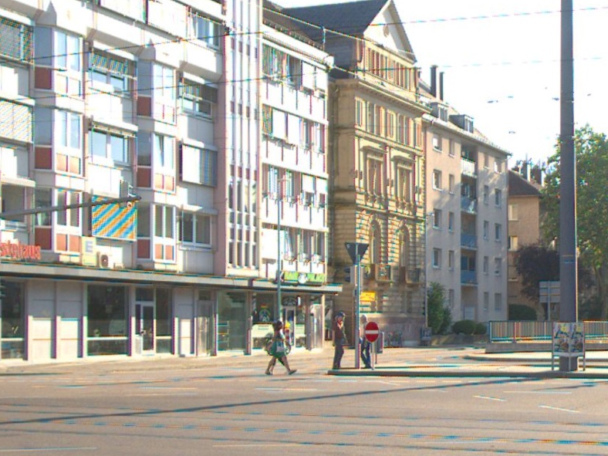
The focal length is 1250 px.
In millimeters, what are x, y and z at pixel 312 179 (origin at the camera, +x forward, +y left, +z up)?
(71336, -496, 2614)

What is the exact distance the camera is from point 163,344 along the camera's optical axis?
59897mm

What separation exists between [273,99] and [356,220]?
12152mm

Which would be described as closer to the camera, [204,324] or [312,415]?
[312,415]

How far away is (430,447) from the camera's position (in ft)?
49.9

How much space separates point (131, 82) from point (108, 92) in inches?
69.6

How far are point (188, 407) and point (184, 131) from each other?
37.7 metres

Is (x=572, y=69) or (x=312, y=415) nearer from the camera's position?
(x=312, y=415)

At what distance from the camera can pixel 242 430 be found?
18179 mm

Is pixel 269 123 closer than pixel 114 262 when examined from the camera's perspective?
No

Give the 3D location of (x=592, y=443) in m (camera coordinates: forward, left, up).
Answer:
(15.58, -3.69, -2.63)

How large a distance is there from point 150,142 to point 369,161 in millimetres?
25507

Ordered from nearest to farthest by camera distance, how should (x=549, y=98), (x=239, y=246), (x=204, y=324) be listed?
(x=549, y=98) → (x=204, y=324) → (x=239, y=246)

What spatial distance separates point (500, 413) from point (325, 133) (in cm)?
5330

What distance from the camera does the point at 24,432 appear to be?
18.2m

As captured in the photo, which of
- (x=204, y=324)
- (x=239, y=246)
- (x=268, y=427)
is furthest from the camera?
(x=239, y=246)

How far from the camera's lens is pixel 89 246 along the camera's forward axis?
2038 inches

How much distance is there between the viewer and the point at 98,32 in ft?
177

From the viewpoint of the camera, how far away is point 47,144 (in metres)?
51.3

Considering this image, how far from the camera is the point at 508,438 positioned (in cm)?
1637

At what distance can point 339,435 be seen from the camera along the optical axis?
17.1m

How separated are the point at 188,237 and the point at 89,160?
10.3m

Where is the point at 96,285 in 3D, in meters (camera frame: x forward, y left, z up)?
(54.04, 8.62, -2.35)
